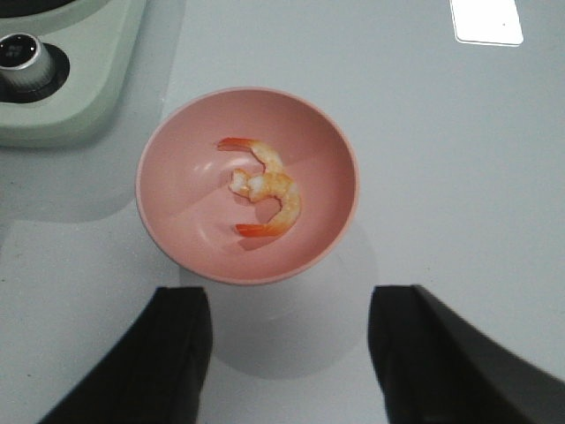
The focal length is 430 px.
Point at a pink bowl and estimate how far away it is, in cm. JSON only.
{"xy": [189, 208], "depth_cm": 30.6}
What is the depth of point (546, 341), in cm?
29.1
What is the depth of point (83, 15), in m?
0.32
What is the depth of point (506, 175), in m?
0.35
